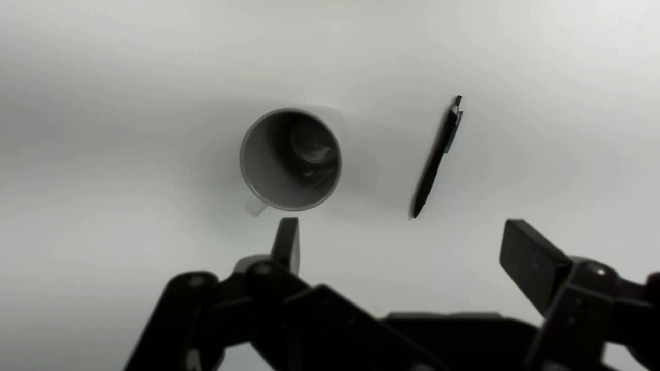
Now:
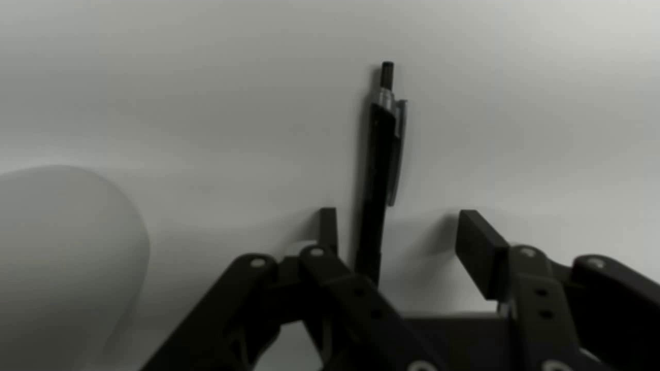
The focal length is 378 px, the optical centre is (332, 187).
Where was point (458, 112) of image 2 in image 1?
[483, 121]
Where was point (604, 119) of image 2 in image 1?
[548, 138]
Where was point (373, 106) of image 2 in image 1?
[449, 111]
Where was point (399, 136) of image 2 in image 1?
[456, 125]
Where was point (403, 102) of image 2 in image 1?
[462, 112]
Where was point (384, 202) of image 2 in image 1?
[443, 151]
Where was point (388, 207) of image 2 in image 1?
[444, 154]
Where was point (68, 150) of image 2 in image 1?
[332, 102]
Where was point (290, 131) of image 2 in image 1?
[413, 114]
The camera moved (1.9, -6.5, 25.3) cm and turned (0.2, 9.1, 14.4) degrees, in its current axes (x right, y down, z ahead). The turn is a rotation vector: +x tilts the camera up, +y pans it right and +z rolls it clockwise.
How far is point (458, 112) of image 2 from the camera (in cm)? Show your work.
Match in image 1: (483, 121)
Lens distortion: small
With the camera's turn undone = (483, 121) rotated by (-0.2, -9.1, -14.4) degrees = (398, 99)
Parallax in x = 398 - 458 = -60 px
Pixels from centre = 398 - 332 = 66 px
Depth = (focal length * move right - pixels from centre * move ahead) / parallax = (378 * 1.9 - 66 * 25.3) / (-60) = (718.2 - 1669.8) / (-60) = -951.6 / (-60) = 15.9 cm
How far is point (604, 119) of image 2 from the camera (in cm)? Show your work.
Match in image 1: (548, 138)
Lens distortion: small
With the camera's turn undone = (548, 138) rotated by (-0.2, -9.1, -14.4) degrees = (458, 101)
Parallax in x = 458 - 604 = -146 px
Pixels from centre = 458 - 332 = 126 px
Depth = (focal length * move right - pixels from centre * move ahead) / parallax = (378 * 1.9 - 126 * 25.3) / (-146) = (718.2 - 3187.8) / (-146) = -2469.6 / (-146) = 16.9 cm
